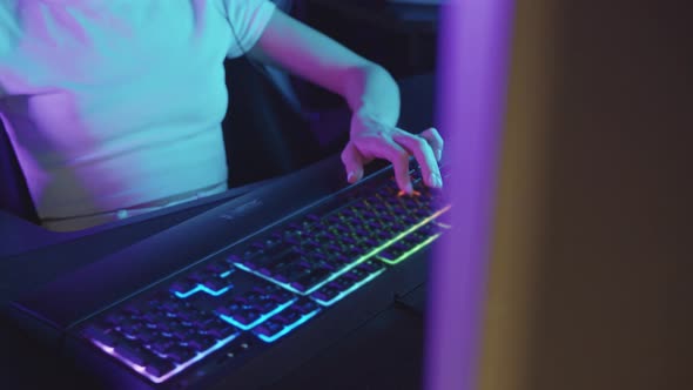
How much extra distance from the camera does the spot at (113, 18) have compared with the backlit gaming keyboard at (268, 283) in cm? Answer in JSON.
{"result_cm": 47.8}
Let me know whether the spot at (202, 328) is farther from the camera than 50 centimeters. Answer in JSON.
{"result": true}
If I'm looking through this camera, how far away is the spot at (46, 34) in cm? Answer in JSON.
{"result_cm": 142.6}
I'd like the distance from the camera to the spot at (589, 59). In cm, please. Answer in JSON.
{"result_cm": 57.3}
